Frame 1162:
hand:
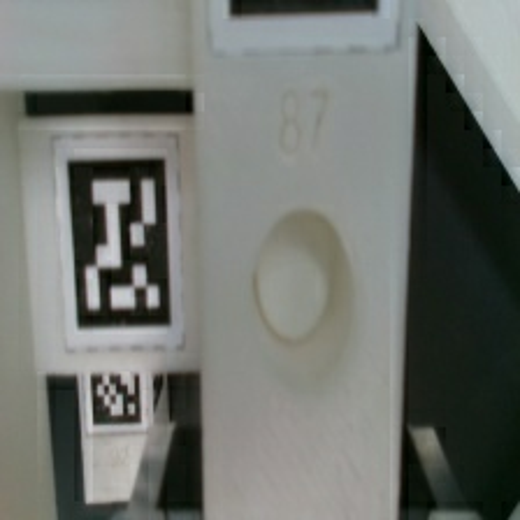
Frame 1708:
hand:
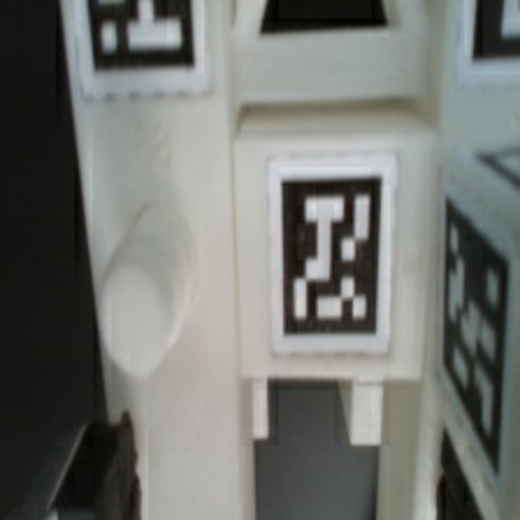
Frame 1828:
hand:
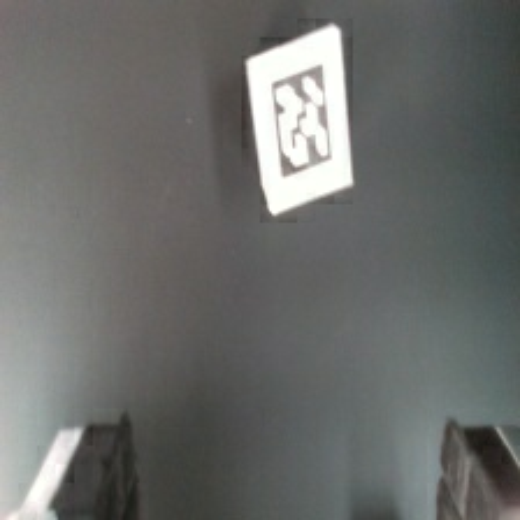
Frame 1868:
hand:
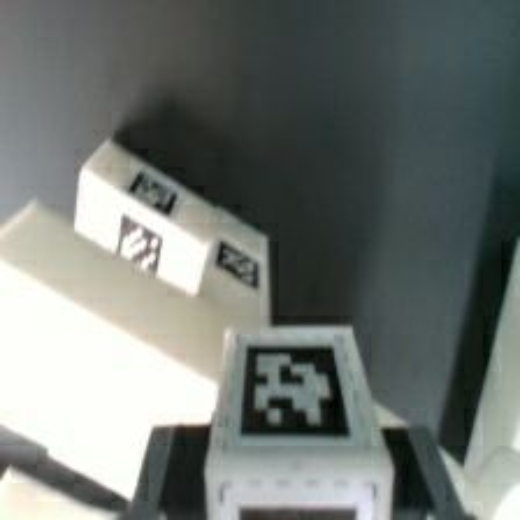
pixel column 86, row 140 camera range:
20 centimeters
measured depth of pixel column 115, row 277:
12 centimeters
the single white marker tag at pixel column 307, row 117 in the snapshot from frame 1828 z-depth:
13 centimeters
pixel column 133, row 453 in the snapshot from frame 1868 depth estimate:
12 centimeters
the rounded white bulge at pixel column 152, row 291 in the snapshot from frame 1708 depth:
7 centimeters
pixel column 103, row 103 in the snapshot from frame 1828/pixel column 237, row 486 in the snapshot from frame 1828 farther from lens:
pixel column 237, row 486 in the snapshot from frame 1828
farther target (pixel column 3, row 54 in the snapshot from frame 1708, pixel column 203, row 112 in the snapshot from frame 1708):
pixel column 3, row 54 in the snapshot from frame 1708
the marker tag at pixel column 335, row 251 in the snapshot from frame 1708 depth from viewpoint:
8 centimeters
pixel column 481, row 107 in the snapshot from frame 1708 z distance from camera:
7 centimeters
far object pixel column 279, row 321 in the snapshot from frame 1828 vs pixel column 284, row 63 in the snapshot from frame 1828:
pixel column 279, row 321 in the snapshot from frame 1828
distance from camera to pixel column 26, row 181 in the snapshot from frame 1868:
20 centimeters
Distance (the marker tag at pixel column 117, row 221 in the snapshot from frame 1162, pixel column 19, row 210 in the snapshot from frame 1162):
2 centimeters
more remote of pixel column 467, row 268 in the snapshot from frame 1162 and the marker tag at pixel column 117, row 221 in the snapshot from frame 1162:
pixel column 467, row 268 in the snapshot from frame 1162
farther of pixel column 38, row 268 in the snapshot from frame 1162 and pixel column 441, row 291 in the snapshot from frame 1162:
pixel column 441, row 291 in the snapshot from frame 1162
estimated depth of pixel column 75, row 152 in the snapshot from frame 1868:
20 centimeters
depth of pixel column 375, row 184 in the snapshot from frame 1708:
8 centimeters
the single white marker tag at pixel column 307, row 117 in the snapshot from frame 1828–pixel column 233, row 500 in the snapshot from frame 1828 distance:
12 centimeters
